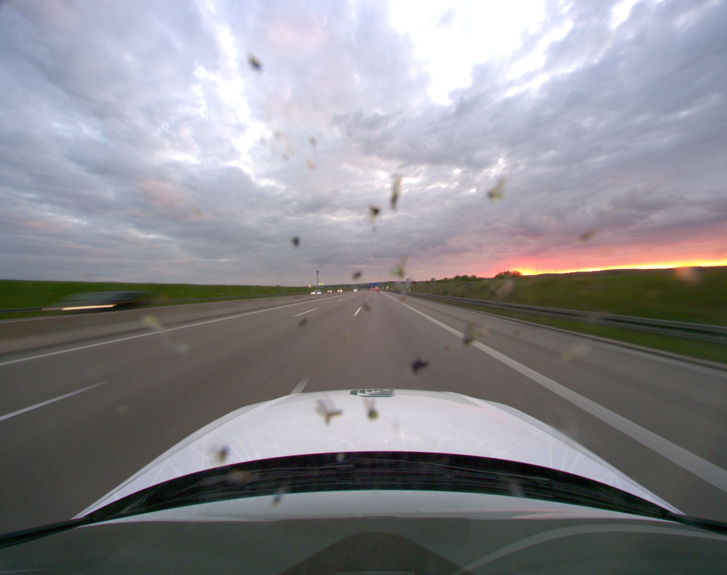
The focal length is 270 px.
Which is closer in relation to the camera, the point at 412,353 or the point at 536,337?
the point at 412,353

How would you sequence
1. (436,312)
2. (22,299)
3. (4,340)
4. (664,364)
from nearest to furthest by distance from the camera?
(664,364), (4,340), (436,312), (22,299)

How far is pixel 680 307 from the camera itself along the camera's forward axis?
26.5ft

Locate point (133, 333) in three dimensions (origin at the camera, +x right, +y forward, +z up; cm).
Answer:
(-881, 1020, -174)

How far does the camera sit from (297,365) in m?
5.41

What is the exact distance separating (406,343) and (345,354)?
187cm

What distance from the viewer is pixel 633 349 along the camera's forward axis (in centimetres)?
609

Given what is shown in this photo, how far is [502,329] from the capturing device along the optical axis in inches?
362

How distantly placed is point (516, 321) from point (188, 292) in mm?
52922

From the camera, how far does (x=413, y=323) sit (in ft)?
36.7

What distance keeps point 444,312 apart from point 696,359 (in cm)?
1070

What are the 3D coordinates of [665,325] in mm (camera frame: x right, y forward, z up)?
(6230, 5702, -823)

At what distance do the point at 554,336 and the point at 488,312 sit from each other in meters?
6.95

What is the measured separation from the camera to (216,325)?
12.1 meters

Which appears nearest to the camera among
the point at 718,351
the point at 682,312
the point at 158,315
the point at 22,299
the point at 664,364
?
the point at 664,364

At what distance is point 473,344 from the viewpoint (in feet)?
22.7

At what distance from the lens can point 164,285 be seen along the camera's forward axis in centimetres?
4515

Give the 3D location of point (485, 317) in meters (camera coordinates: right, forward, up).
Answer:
(5.41, 12.60, -1.47)

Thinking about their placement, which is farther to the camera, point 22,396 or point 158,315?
point 158,315

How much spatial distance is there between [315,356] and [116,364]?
4.15 m

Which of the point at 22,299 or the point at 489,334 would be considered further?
the point at 22,299

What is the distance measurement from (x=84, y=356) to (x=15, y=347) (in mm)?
2520

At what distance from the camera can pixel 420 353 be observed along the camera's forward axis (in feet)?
20.4
